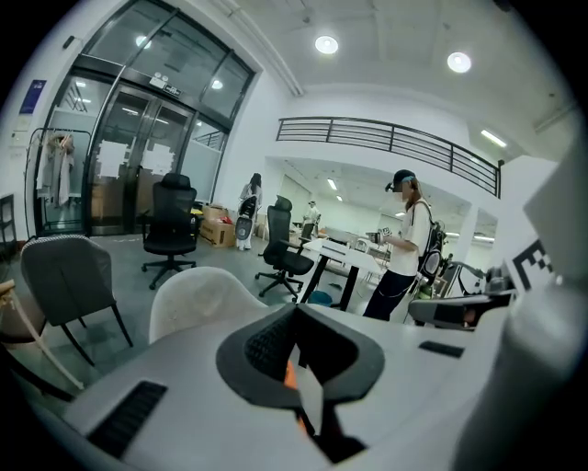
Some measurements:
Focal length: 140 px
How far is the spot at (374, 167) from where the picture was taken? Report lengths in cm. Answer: roughly 254.2 cm
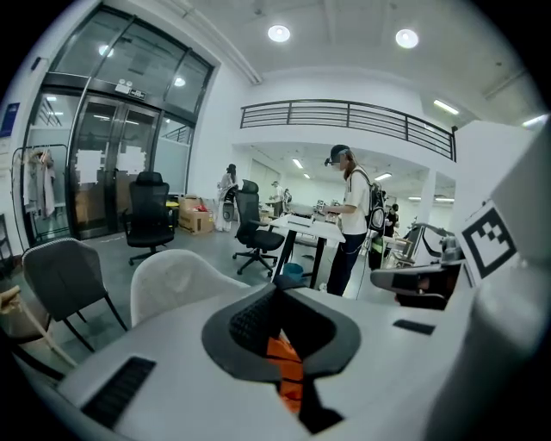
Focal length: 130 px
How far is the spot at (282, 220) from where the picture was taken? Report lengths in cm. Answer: roughly 135.3 cm
